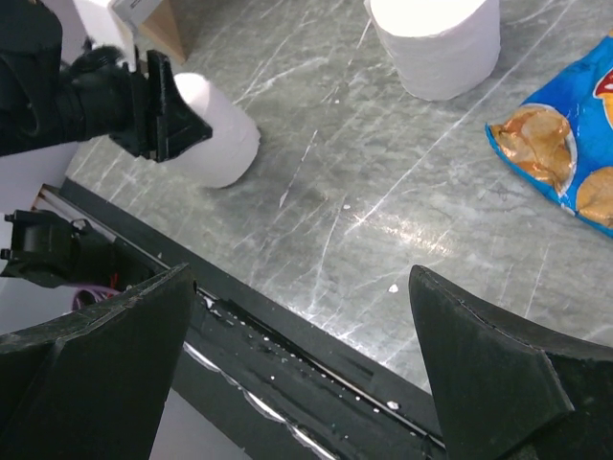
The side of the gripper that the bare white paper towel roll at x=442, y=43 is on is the right.
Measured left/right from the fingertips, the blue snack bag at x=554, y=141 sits 0.213 meters to the right.
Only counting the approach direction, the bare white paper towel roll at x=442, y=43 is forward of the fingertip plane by 0.257 meters.
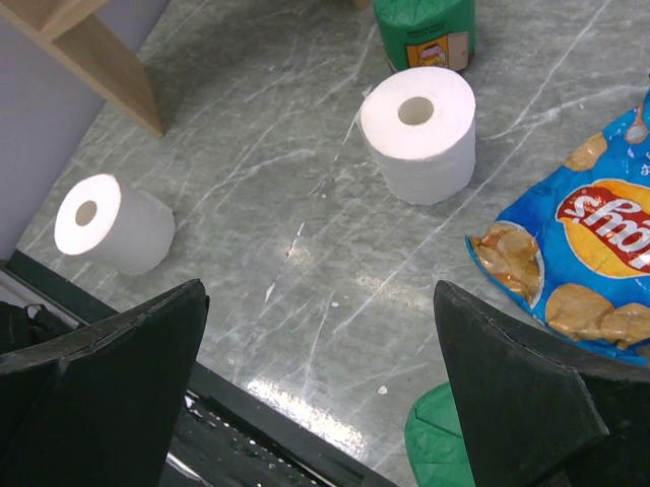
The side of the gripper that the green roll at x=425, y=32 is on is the right.
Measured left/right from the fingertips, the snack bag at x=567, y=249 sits 0.225 meters to the right.
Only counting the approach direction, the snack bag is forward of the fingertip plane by 0.154 meters.
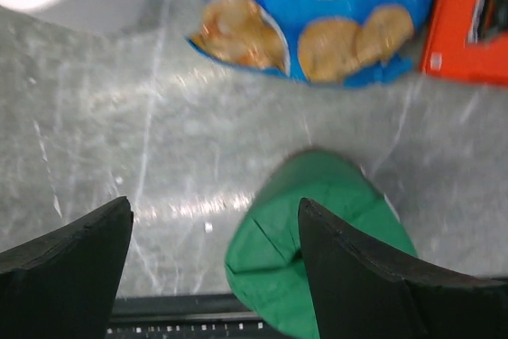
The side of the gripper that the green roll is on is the right.
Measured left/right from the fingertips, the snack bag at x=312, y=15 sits 0.073 meters to the right.
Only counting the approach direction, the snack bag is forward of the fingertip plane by 0.191 meters.
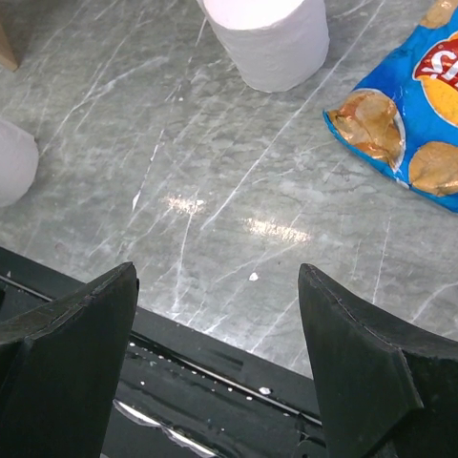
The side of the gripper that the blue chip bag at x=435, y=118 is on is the right.
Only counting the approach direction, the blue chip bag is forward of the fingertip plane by 0.211 meters.
